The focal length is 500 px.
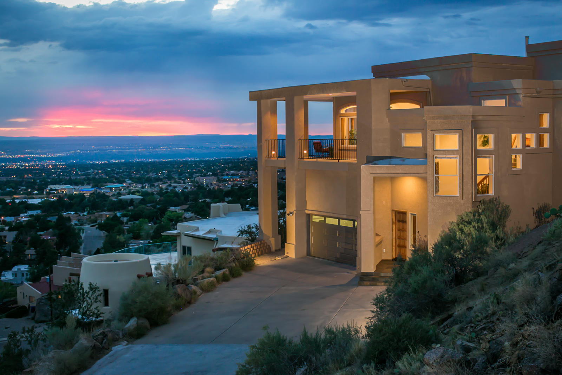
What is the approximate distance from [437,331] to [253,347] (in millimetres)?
3067

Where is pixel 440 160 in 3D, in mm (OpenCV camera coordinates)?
(5219, -884, 16219)

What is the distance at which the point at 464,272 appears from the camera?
12.5 meters

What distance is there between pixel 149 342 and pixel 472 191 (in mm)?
10635

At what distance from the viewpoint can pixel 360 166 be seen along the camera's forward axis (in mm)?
18906

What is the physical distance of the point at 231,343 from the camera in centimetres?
1246

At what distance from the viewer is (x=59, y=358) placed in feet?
36.2

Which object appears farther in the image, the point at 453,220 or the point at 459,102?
the point at 459,102

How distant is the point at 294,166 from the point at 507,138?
8.60m

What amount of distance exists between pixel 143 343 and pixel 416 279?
280 inches

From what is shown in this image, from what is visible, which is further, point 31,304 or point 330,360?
point 31,304

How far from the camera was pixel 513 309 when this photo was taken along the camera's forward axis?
7047 mm

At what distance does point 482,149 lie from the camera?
16.2 metres

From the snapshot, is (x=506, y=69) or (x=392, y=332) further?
(x=506, y=69)

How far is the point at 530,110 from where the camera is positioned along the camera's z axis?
1745 cm

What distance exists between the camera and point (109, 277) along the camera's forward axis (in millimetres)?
17125

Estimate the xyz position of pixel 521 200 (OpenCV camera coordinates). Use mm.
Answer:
(8281, 459, 17062)

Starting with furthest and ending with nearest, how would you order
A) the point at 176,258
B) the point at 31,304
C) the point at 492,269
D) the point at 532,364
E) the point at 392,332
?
1. the point at 31,304
2. the point at 176,258
3. the point at 492,269
4. the point at 392,332
5. the point at 532,364

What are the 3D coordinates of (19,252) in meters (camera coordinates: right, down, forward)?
(-37.54, 9.32, 71.12)

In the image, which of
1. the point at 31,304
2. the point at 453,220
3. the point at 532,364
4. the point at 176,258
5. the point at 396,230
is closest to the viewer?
the point at 532,364

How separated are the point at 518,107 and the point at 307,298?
9.87 meters

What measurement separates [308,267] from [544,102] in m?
10.7

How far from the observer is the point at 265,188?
920 inches
